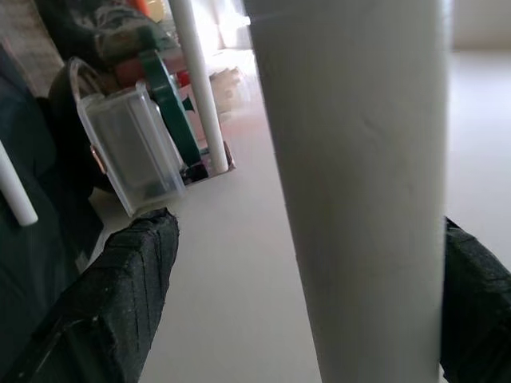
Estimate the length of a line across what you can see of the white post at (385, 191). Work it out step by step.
Actual size: about 3.1 cm
Edge pixels: (283, 191), (443, 191)
Size in pixels = 443 - 283 = 160 px
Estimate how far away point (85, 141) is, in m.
0.704
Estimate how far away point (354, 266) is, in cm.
6.6
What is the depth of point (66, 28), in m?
0.940
